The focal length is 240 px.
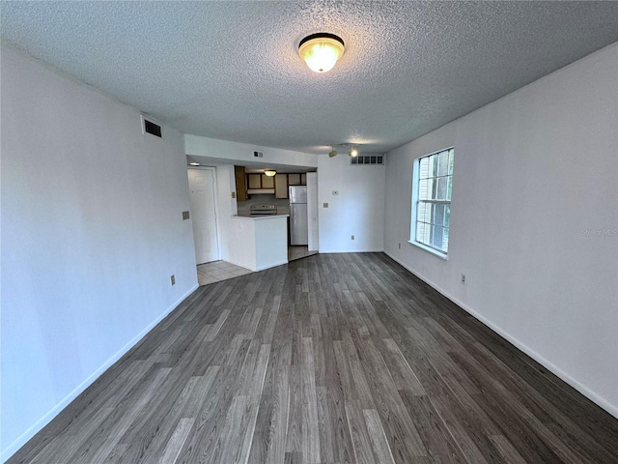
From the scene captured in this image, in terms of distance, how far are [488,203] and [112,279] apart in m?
3.63

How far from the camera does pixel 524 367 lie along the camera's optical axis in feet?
6.28

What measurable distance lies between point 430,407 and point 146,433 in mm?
1760

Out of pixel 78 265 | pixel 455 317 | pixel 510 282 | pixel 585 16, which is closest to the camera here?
pixel 585 16

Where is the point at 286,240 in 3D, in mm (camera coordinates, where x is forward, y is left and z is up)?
(5043, 471, -170)

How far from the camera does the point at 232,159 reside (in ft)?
13.3

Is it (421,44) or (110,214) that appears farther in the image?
(110,214)

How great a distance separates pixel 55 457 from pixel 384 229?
5561mm

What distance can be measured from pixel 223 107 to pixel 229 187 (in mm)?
2510

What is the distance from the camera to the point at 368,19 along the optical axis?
4.05 ft

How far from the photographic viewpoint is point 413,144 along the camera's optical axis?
4.14 m

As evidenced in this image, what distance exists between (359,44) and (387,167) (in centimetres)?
429

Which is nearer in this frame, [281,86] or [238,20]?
[238,20]

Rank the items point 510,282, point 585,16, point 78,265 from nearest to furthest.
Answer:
point 585,16, point 78,265, point 510,282

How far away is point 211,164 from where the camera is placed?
15.5 ft

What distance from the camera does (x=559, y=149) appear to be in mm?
1787

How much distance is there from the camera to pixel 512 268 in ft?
7.29

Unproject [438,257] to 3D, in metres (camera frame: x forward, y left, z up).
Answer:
(3.40, -1.82, -0.36)

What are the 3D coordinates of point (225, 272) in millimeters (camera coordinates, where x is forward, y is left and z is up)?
(4492, 1543, -740)

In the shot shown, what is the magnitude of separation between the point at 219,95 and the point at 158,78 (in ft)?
1.55

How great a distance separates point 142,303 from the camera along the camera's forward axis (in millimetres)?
2486

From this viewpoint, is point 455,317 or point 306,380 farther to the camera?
point 455,317

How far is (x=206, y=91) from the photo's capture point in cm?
207
